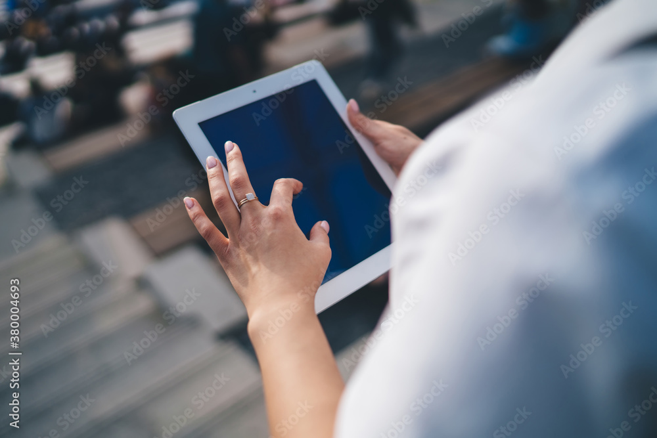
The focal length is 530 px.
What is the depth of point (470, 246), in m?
0.230
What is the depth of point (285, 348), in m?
0.332
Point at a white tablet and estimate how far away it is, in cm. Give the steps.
Location: (307, 155)
Endpoints: (240, 87), (388, 268)
Size in pixels = sqrt((388 - 240)^2 + (268 - 87)^2) = 234 px
Real size: about 21.5 cm
Distance = focal length * real size / size in pixels = 530 * 21.5 / 234 = 48.7 cm
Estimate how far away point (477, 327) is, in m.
0.226
